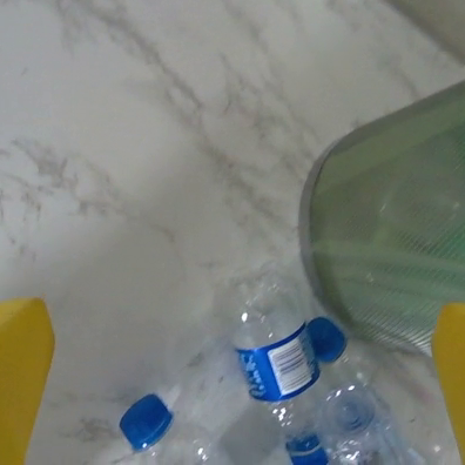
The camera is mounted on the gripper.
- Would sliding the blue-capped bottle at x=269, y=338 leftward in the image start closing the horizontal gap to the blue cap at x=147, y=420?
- yes
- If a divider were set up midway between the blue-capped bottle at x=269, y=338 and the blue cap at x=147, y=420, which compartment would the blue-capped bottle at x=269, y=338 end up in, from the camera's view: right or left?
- right
